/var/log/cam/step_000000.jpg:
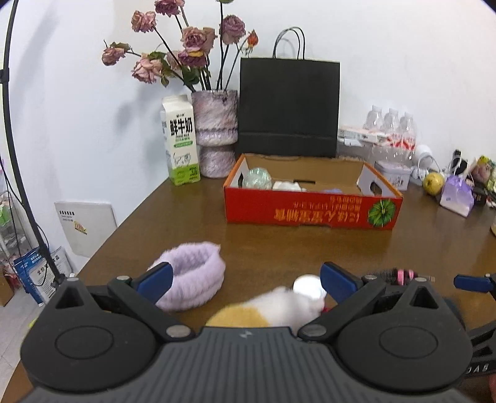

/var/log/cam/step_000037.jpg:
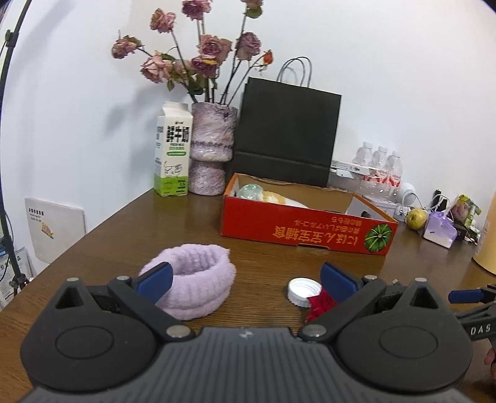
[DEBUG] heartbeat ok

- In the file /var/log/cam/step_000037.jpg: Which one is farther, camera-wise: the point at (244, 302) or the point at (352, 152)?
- The point at (352, 152).
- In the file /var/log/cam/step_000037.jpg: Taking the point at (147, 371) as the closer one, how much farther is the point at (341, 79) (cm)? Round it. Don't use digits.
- Fifty-seven centimetres.
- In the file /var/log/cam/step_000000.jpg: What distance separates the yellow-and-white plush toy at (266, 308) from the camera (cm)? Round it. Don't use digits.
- Nineteen centimetres.
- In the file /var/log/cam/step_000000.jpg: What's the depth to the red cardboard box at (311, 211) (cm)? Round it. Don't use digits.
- Thirty-nine centimetres.
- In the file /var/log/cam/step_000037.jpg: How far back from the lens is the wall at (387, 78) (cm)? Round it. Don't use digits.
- Sixty centimetres.
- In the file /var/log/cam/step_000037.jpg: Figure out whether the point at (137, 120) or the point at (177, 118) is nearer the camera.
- The point at (177, 118).
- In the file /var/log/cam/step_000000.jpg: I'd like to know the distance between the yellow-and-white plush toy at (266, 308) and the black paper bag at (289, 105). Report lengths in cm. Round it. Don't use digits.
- Forty-nine centimetres.
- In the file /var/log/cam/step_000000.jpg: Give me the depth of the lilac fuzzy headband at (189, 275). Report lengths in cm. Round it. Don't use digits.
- Twenty-three centimetres.
